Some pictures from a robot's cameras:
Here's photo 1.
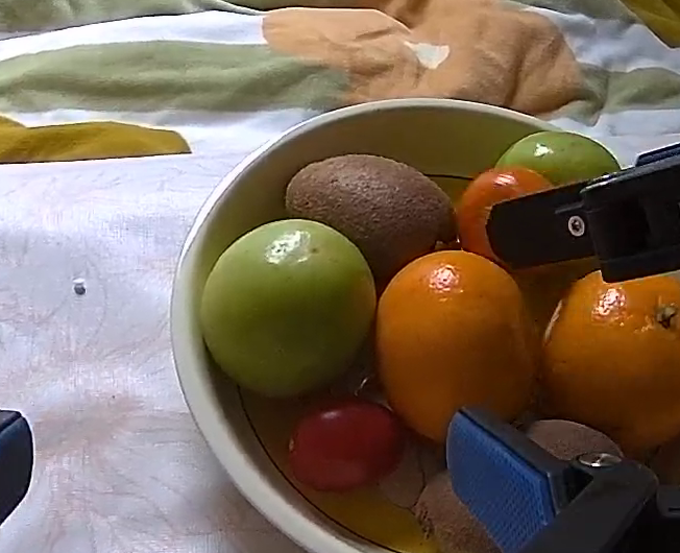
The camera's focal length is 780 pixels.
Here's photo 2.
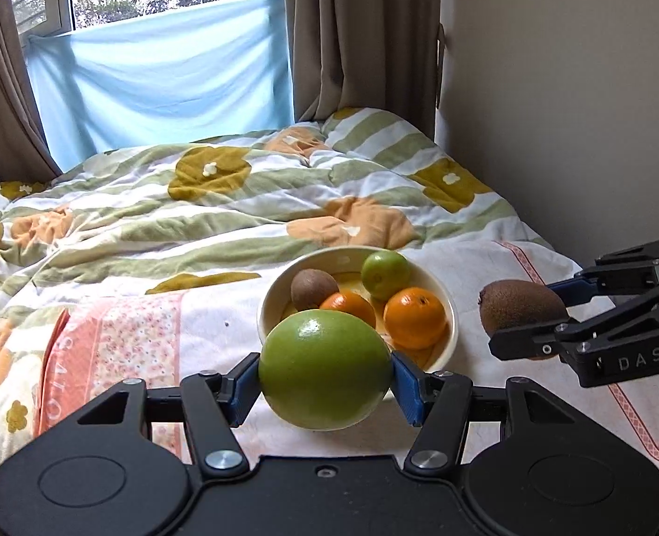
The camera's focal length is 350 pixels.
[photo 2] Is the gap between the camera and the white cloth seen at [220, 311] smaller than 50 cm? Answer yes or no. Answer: yes
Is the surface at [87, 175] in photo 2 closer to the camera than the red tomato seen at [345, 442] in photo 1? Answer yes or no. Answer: no
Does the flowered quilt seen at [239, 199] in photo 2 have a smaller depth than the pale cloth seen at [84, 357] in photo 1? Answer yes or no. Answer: no
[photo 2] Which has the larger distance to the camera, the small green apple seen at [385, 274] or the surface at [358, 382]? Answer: small green apple seen at [385, 274]
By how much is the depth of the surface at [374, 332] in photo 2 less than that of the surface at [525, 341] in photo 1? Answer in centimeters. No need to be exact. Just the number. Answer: 10
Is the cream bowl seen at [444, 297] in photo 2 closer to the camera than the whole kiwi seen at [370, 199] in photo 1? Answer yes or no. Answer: no
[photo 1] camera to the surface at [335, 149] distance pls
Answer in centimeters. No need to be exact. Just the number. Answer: 31
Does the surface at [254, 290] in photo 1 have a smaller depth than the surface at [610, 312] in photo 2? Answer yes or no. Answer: no
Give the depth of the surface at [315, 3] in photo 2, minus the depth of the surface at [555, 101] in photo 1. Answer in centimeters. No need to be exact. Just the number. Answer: 31
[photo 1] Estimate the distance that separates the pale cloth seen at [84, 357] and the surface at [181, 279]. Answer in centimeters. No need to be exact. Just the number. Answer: 5
